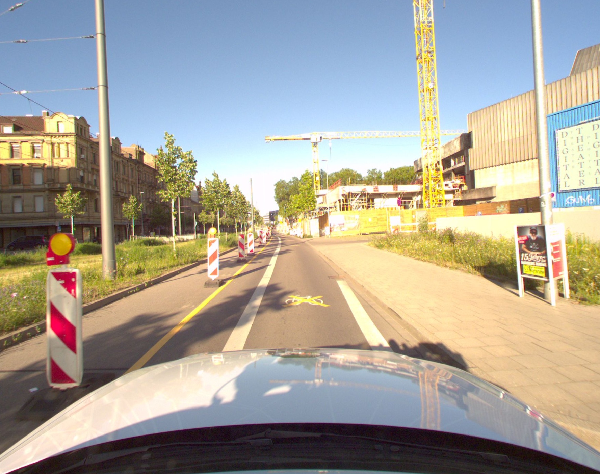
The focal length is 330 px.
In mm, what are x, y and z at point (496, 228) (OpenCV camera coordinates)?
(8281, -364, 14137)

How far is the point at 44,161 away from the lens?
46.0 meters

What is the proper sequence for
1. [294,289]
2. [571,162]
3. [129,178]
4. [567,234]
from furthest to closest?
[129,178] > [571,162] > [567,234] > [294,289]

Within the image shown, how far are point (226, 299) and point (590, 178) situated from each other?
84.7ft

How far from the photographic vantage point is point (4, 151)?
44.9 m

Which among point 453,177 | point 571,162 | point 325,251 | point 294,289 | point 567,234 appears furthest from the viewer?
point 453,177

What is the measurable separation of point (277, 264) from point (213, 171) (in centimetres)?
1404

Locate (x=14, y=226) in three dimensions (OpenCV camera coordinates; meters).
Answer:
(-39.50, -1.43, 43.83)

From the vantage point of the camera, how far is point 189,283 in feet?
31.0

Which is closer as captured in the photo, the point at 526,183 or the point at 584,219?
the point at 584,219

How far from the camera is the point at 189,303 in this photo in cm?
680

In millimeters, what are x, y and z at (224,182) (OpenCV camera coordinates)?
(-5968, -4281, 25574)

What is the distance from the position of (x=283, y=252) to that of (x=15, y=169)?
48509 millimetres

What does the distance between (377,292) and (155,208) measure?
69.0 meters

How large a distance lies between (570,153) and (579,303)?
76.5 ft

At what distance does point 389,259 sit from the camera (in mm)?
12706

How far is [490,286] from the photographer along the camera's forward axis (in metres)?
7.14

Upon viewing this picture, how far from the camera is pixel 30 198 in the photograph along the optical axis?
45.8 metres

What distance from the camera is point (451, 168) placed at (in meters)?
61.9

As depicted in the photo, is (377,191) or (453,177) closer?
(377,191)

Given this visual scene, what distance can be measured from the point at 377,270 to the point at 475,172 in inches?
2145

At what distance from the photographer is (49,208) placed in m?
46.0

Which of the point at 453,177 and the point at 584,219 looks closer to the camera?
the point at 584,219
